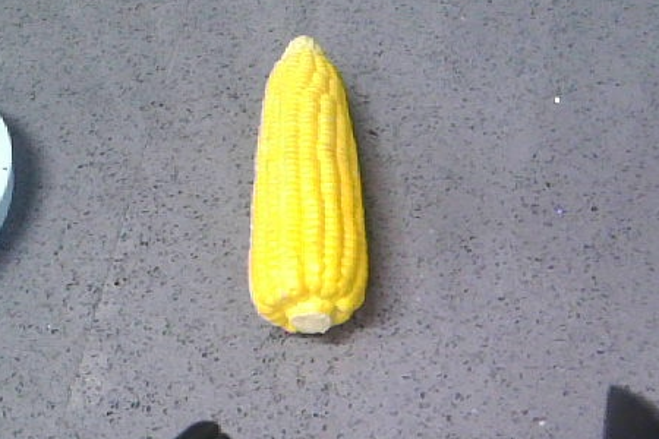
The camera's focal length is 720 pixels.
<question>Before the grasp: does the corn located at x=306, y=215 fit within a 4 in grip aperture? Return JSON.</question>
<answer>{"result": true}</answer>
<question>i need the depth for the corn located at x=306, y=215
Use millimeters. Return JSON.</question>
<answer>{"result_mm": 308}</answer>
